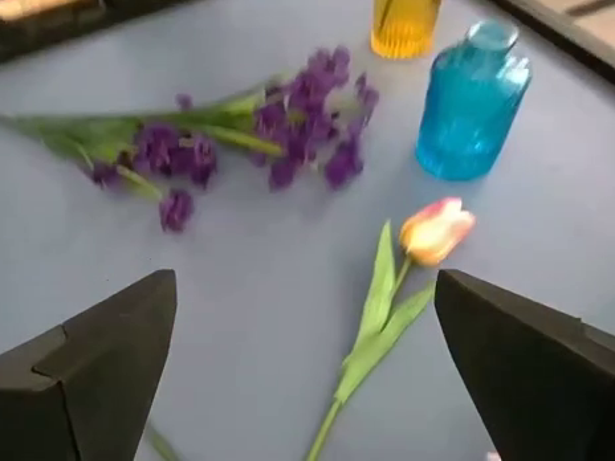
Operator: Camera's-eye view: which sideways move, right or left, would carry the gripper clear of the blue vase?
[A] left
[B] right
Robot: A
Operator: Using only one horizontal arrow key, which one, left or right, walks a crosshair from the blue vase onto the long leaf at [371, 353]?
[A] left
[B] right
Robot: A
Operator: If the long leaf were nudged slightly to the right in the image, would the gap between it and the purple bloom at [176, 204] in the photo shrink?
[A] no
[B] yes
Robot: A
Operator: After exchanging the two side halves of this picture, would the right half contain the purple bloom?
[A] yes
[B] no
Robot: A
